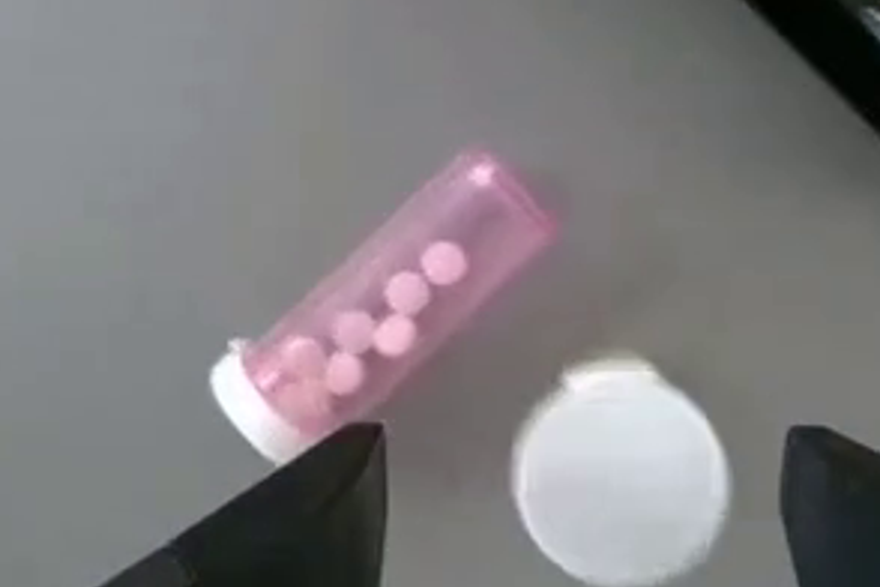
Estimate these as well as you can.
The range from the camera to the small pink bottle at (306, 378) is 172 millimetres.
In reality, the small pink bottle at (306, 378) is 22 millimetres wide.
Lengthwise, the small pink bottle at (306, 378) comes in at around 66 millimetres.
